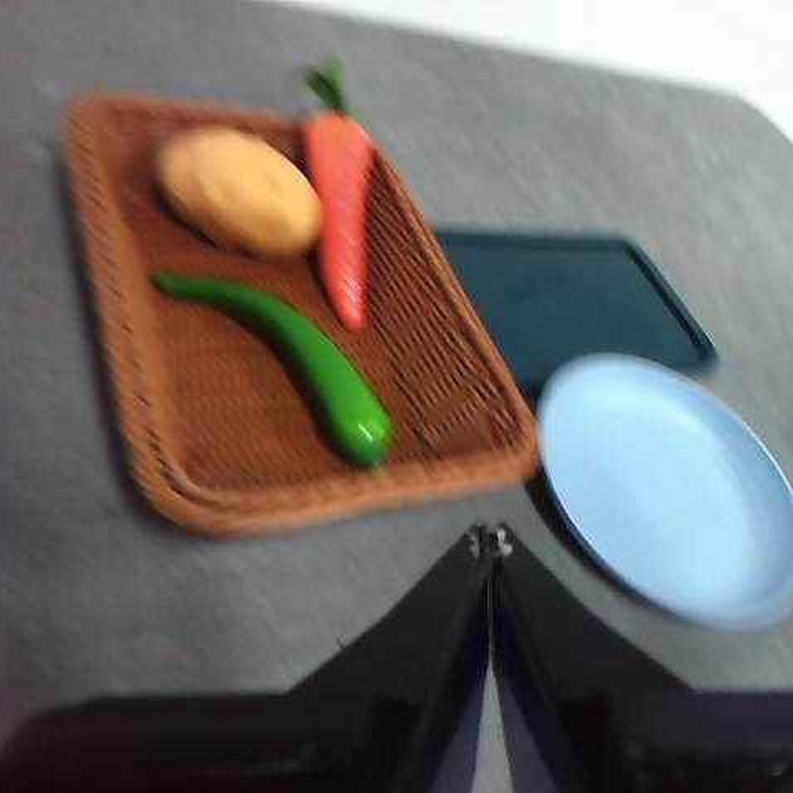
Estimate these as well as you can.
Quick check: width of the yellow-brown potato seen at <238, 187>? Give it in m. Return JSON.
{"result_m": 0.064}
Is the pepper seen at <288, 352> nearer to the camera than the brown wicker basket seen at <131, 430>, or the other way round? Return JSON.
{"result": "brown wicker basket"}
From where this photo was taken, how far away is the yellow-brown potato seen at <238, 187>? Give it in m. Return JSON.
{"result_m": 0.423}
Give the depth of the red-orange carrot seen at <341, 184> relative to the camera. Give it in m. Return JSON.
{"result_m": 0.461}
